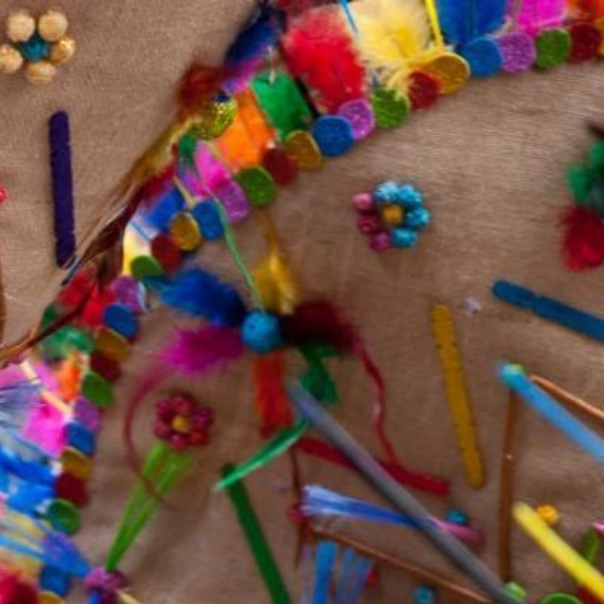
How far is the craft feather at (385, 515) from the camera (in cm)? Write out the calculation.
Edge pixels: (299, 504), (479, 536)
Physical size: about 9.8 cm
Apparent size = sqrt((479 - 299)^2 + (536 - 504)^2) = 183 px
Focal length: about 7680 px
Depth = focal length * physical size / apparent size = 7680 * 9.8 / 183 = 411.3 cm
